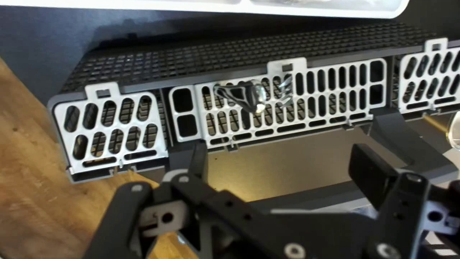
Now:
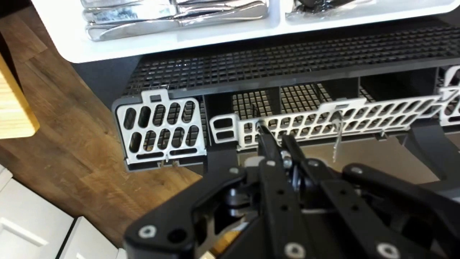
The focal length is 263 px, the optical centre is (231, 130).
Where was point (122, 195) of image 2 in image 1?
[30, 206]
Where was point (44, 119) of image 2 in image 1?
out of view
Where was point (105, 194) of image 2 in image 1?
[8, 206]
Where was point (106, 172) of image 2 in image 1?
[12, 178]
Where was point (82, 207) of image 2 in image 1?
out of view
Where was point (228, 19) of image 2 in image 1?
out of view
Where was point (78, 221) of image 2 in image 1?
out of view
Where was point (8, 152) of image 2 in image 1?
out of view
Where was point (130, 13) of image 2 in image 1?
out of view
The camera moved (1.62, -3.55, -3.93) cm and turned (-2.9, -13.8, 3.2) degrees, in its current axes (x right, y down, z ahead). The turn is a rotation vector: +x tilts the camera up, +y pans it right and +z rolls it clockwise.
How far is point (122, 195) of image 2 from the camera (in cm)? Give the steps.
Match in image 1: (30, 206)
Lens distortion: small
Without the rotation = (30, 206) rotated by (2.9, 13.8, -3.2) degrees = (121, 191)
Parallax in y = 191 - 195 = -4 px, too small to triangulate
Depth ≈ 169.7 cm
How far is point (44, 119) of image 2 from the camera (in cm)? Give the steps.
Match in image 1: out of view, so can't triangulate
Depth ≈ 133.2 cm
